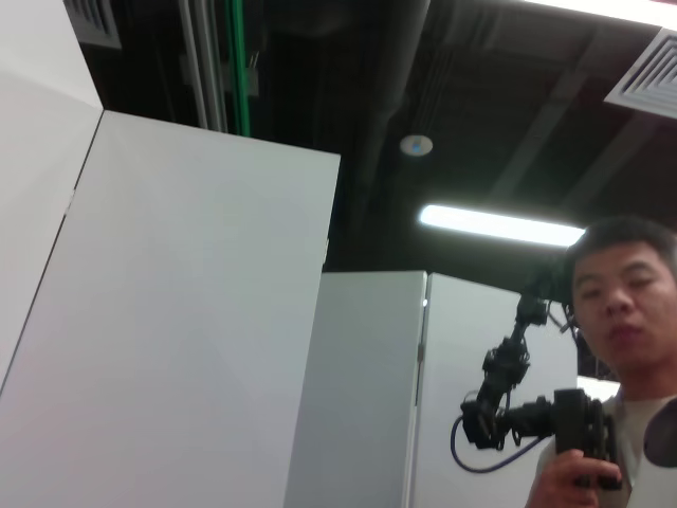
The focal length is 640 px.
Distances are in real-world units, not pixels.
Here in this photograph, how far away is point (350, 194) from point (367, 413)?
3.125m

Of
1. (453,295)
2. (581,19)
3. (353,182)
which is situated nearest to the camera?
(453,295)

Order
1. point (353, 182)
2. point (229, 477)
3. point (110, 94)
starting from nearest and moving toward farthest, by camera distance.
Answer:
1. point (229, 477)
2. point (110, 94)
3. point (353, 182)

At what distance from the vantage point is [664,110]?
123.70 inches

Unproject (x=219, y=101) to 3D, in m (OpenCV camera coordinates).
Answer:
(-0.491, -0.682, 2.825)

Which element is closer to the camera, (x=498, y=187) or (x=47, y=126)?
(x=47, y=126)

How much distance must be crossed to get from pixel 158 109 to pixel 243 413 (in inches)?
110.01

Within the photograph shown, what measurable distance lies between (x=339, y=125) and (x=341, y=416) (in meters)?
2.609

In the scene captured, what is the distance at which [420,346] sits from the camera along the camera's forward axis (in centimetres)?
146.3

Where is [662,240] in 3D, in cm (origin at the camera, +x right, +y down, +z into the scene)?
(47.6, -2.3, 93.6)

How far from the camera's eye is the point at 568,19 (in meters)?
2.882

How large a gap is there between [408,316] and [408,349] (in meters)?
0.080

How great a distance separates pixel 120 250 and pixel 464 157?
11.295 feet

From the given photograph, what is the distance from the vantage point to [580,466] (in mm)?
756

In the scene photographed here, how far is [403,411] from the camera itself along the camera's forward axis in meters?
1.395

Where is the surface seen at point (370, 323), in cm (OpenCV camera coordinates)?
(9.2, 15.7, 152.2)

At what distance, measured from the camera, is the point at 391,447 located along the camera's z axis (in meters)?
1.369

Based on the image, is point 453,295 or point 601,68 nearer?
point 453,295

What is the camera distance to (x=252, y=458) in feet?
2.814

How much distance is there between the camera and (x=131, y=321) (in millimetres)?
899

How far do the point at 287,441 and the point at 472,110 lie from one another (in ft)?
10.204

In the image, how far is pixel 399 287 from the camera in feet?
5.044

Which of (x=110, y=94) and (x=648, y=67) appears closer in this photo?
(x=648, y=67)
